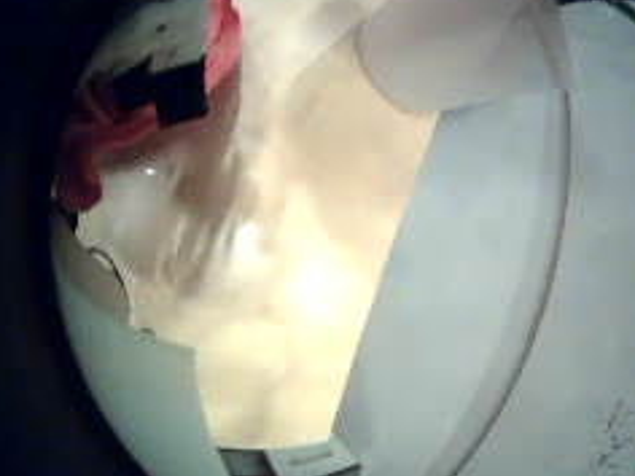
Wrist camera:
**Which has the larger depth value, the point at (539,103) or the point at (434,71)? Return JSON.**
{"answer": "point at (539,103)"}

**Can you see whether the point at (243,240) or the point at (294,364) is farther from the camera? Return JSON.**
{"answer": "point at (294,364)"}

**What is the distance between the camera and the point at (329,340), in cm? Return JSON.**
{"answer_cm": 25.0}

